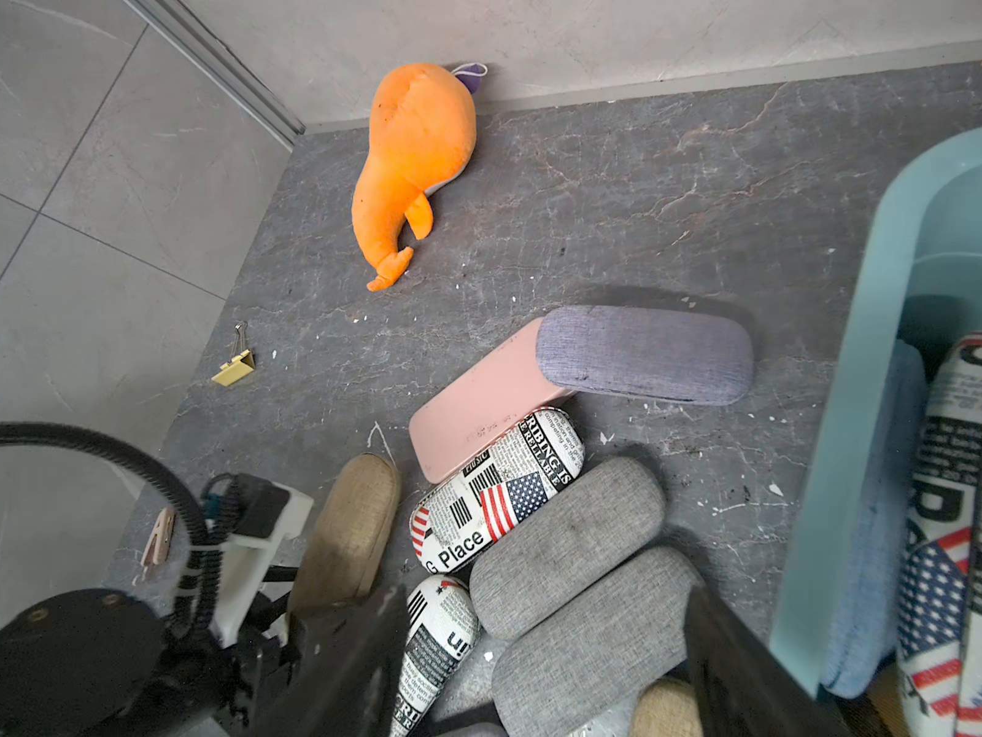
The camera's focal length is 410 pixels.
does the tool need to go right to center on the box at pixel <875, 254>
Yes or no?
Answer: Yes.
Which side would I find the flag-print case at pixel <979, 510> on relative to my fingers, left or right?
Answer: Right.
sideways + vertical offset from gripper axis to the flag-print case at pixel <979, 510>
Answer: Right by 0.153 m; down by 0.021 m.
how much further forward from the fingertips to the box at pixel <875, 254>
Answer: Roughly 0.084 m.
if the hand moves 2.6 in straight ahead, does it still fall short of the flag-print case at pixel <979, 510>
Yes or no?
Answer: No.
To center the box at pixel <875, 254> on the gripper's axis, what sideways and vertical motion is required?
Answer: Right by 0.113 m; up by 0.057 m.
